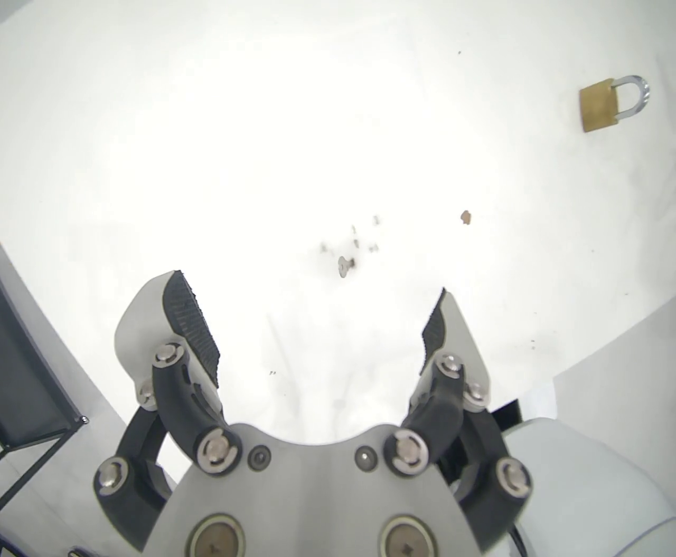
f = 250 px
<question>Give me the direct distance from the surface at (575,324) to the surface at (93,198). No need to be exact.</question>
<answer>About 54 centimetres.</answer>
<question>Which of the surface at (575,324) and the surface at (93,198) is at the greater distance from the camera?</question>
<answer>The surface at (575,324).</answer>
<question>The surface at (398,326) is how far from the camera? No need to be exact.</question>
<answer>About 27 centimetres.</answer>
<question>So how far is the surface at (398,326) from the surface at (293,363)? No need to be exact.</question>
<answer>About 12 centimetres.</answer>
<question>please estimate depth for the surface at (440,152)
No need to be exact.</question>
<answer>About 24 centimetres.</answer>
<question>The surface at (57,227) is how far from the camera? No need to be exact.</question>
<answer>About 22 centimetres.</answer>
